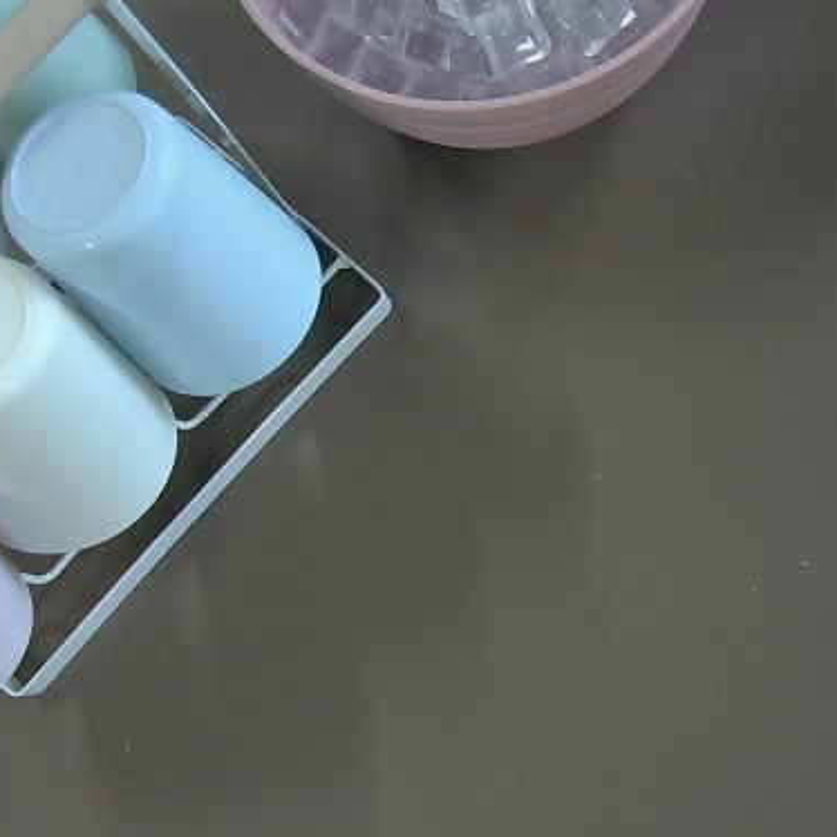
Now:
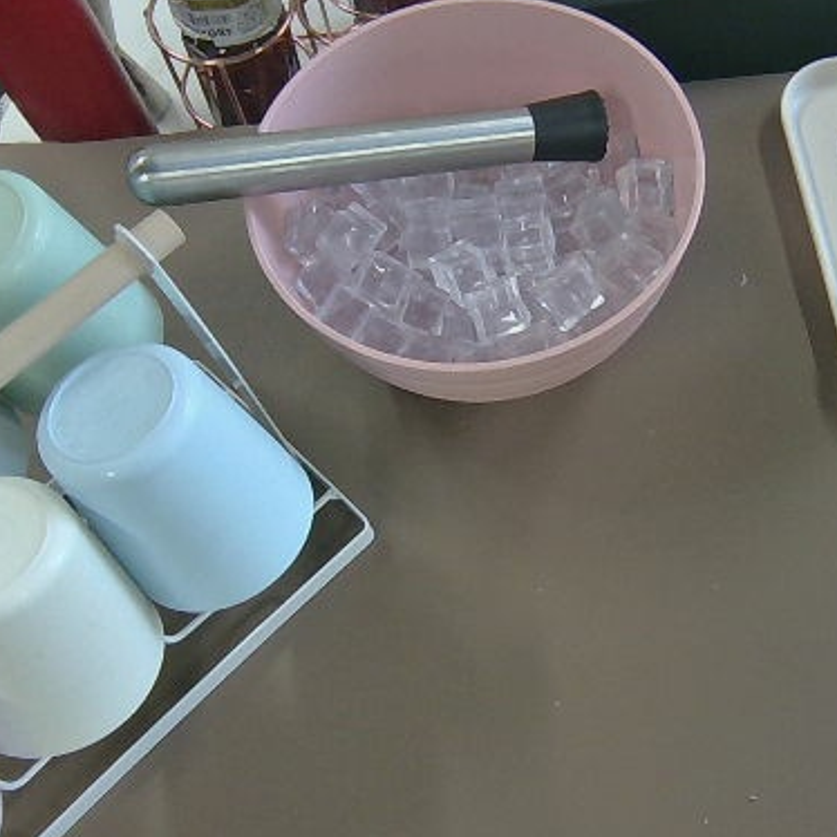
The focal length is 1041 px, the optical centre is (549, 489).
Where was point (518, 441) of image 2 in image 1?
[542, 193]
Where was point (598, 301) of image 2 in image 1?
[629, 17]
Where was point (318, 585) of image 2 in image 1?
[336, 362]
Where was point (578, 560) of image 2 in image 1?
[613, 323]
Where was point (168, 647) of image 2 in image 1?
[183, 434]
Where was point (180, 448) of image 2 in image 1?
[162, 213]
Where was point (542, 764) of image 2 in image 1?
[582, 538]
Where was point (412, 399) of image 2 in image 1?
[421, 148]
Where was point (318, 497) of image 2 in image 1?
[327, 266]
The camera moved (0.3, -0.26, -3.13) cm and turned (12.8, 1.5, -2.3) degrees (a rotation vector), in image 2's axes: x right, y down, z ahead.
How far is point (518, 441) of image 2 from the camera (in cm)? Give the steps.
Same point in image 1: (542, 193)
Lens distortion: small
Corrected for the turn = (542, 193) rotated by (-12.8, -1.5, 2.3) degrees = (522, 432)
Shift in y = 432 − 441 = -9 px, too small to triangulate
Depth by eye ≈ 49.7 cm
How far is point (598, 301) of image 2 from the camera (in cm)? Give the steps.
Same point in image 1: (629, 17)
Lens distortion: small
Corrected for the turn = (629, 17) rotated by (-12.8, -1.5, 2.3) degrees = (610, 279)
Shift in y = 279 − 301 = -22 px
Pixels from centre = 279 − 489 = -210 px
Depth = (focal length × move down − pixels from centre × move ahead) / shift = (1041 × (-0.26) − (-210) × (-3.13)) / (-22) = (-270.66 − 657.3) / (-22) = -927.96 / (-22) = 42.2 cm
